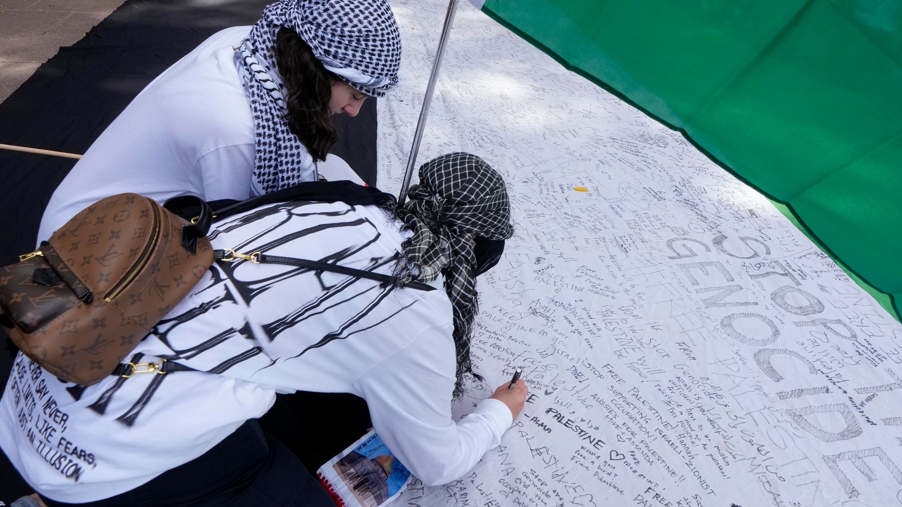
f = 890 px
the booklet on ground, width 0.14 m.
